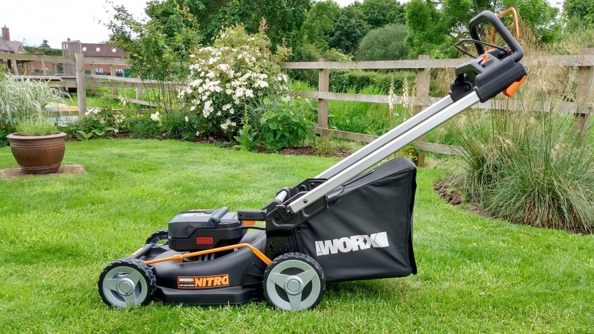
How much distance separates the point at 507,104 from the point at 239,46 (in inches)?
208

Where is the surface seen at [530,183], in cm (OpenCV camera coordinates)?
(179, 12, 356)

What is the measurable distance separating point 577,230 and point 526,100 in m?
1.06

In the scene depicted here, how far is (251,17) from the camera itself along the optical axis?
2273 centimetres

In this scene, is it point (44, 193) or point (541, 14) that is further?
point (541, 14)

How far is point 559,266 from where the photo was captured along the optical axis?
2.75 m

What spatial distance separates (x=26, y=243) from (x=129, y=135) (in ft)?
19.7

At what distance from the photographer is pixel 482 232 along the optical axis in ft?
11.1

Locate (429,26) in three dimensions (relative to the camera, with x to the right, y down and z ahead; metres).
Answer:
(7.64, -8.10, 26.63)

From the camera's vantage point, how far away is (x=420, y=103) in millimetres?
5638

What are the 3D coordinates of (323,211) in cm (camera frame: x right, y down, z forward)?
(12, 21, 219)

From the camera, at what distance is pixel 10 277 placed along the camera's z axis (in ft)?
8.34

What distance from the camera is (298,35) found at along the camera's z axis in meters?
26.1

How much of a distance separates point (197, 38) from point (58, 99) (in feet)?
9.30

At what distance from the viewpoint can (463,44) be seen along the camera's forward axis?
21.6 feet

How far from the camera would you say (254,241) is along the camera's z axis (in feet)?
7.87

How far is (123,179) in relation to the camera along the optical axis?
4793mm

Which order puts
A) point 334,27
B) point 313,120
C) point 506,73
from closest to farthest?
point 506,73 → point 313,120 → point 334,27

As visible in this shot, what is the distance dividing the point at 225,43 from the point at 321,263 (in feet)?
22.0

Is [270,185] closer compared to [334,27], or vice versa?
[270,185]

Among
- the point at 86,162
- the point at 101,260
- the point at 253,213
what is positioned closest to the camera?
the point at 253,213

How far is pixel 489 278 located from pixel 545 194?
127 cm

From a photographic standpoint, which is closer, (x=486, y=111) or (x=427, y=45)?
(x=486, y=111)
